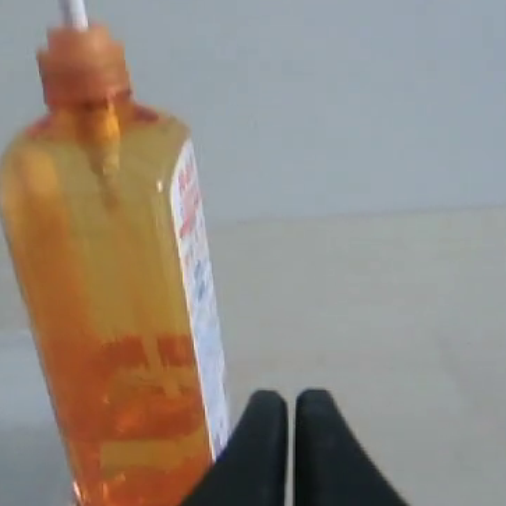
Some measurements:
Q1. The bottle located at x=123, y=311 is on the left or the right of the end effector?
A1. Left.

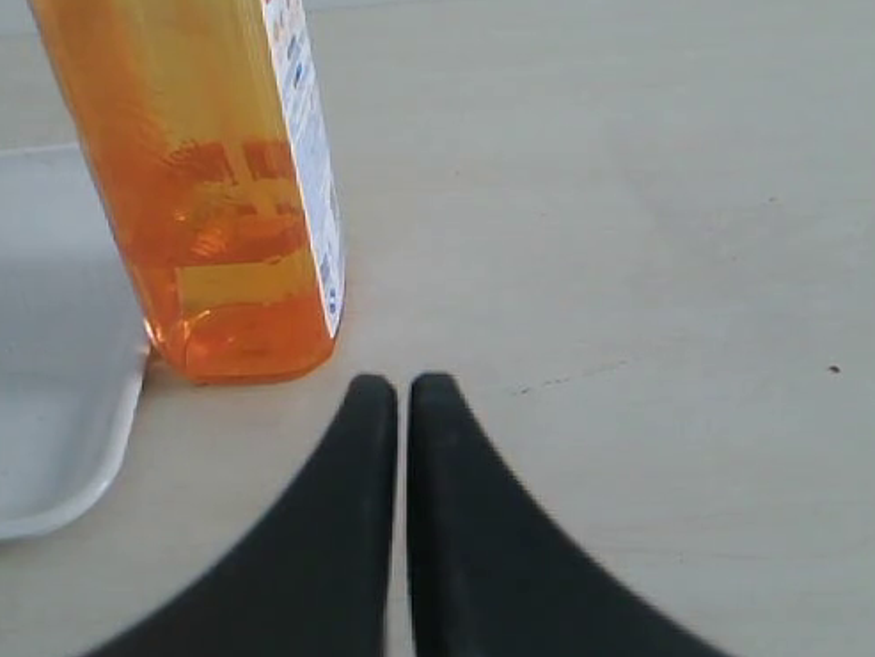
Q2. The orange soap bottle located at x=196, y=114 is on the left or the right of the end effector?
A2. Left.

